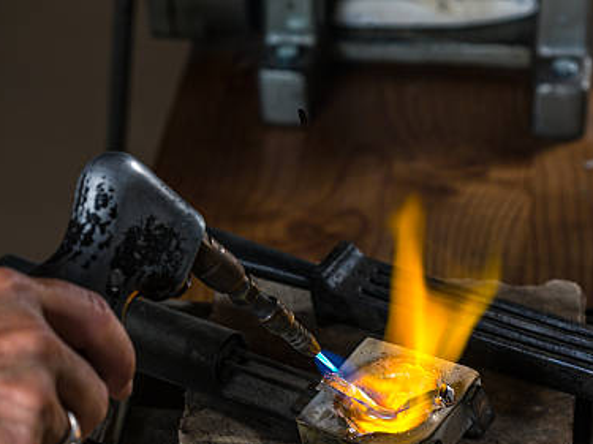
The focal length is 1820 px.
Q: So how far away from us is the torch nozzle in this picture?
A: ~639 mm
